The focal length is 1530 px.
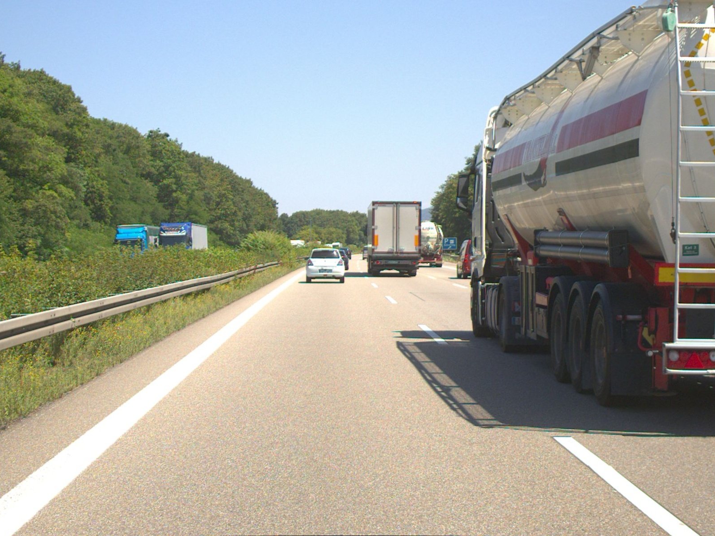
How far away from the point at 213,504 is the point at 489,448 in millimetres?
3216

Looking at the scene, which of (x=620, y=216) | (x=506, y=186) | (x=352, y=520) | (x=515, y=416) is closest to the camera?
(x=352, y=520)

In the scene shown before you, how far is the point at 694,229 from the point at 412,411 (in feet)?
11.3

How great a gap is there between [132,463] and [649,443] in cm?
410

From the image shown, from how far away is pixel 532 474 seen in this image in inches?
410

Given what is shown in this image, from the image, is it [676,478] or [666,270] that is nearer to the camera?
[676,478]

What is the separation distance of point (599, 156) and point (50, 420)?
5.94m

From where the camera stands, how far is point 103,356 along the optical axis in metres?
20.9

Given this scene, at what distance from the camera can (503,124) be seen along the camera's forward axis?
78.8 feet

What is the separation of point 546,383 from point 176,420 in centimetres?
549

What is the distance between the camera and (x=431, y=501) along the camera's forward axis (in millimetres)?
9236

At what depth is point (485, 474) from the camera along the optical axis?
1041cm

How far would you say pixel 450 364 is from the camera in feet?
66.2

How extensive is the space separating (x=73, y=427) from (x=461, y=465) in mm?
3723

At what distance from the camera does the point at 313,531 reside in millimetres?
8271

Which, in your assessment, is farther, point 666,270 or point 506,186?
point 506,186

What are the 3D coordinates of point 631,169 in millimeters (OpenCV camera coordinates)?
(2430, -874, 13627)

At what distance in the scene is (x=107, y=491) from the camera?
9.59 meters

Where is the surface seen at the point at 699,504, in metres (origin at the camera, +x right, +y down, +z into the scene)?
(2.05, 1.41, 9.21)

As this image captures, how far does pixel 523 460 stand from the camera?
1107 cm

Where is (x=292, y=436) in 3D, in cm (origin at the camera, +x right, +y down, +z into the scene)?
(-53, 135, 1234)

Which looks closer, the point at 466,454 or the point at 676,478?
the point at 676,478

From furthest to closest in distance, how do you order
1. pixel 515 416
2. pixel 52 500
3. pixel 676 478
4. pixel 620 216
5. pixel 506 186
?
pixel 506 186 → pixel 620 216 → pixel 515 416 → pixel 676 478 → pixel 52 500
